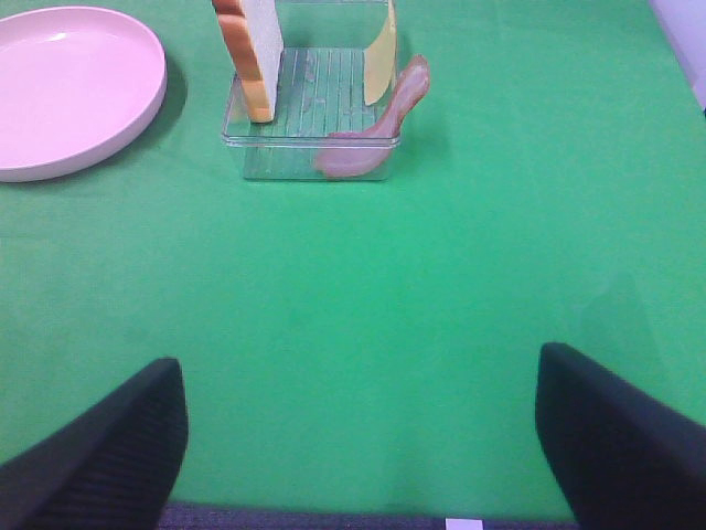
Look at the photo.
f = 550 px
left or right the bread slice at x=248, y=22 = Left.
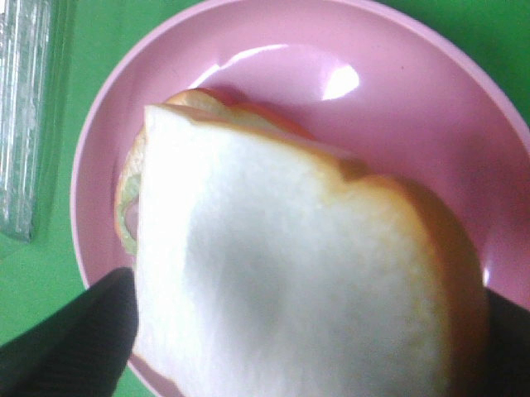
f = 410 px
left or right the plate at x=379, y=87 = Right.
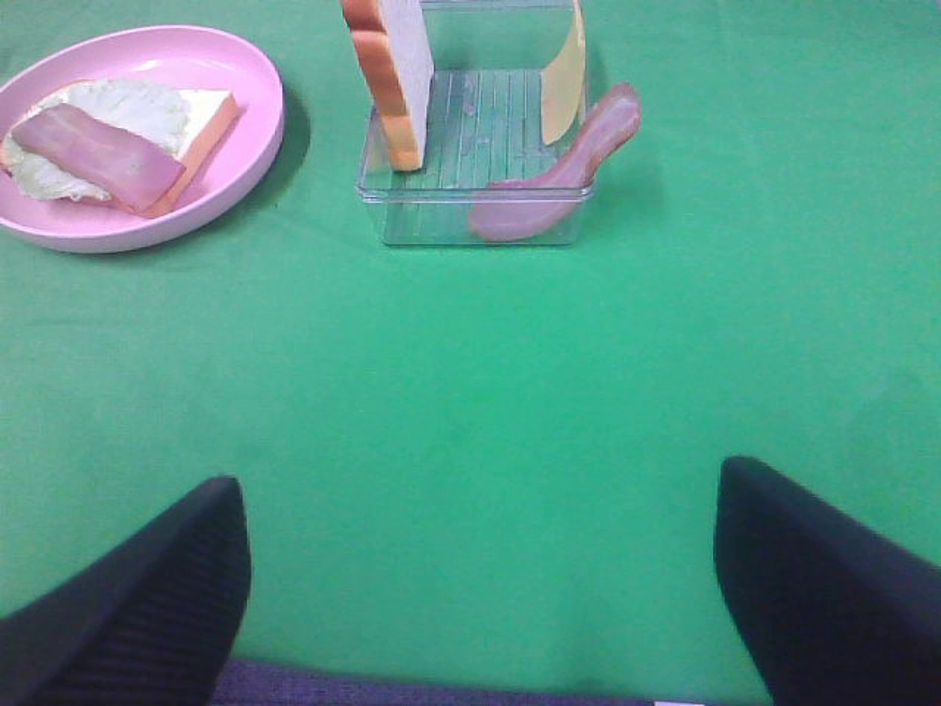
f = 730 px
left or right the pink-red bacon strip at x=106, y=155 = Left.
